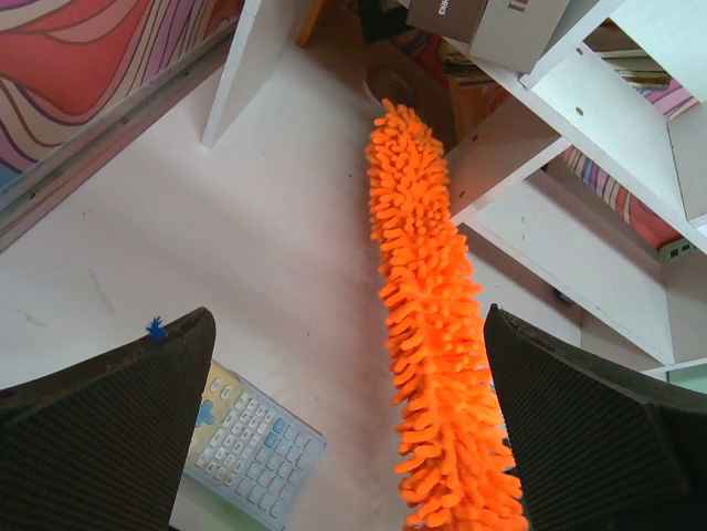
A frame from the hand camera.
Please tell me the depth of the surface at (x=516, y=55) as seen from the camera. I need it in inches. around 11 in
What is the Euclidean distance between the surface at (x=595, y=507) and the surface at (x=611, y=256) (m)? around 0.51 m
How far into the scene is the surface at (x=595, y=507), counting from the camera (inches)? around 3 in
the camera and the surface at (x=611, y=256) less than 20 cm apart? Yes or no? no
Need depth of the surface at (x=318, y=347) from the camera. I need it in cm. around 42 cm
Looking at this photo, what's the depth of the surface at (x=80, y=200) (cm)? around 37 cm
